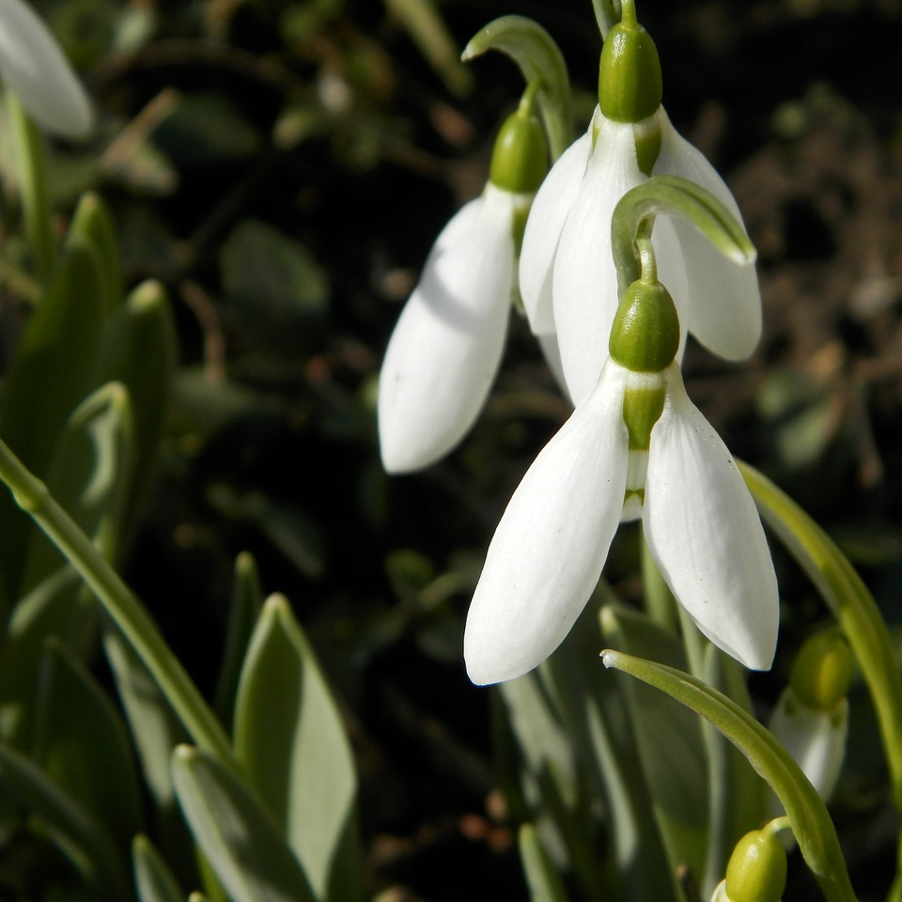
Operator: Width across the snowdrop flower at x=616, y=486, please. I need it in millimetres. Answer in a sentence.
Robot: In reality, the snowdrop flower at x=616, y=486 is 17 millimetres wide.
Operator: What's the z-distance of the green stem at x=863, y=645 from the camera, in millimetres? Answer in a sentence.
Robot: In camera coordinates, the green stem at x=863, y=645 has a depth of 137 millimetres.
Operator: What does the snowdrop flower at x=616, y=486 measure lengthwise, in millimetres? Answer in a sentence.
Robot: At its longest, the snowdrop flower at x=616, y=486 measures roughly 26 millimetres.
